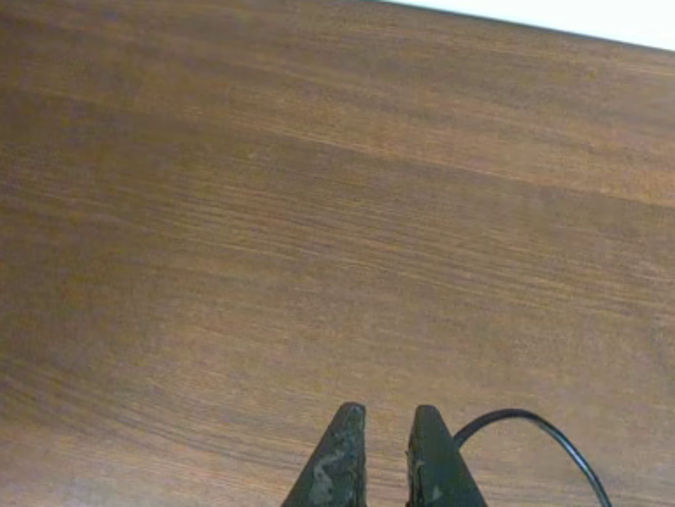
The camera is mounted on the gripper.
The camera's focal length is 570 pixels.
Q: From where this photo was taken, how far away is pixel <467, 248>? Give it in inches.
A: 18.6 in
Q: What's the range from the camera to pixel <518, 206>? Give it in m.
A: 0.474 m
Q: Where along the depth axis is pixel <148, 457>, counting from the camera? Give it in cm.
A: 47.1 cm
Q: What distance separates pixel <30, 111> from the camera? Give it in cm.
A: 54.7 cm
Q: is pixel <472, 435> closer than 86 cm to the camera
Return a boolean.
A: true
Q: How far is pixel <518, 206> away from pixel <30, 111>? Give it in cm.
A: 44.9 cm
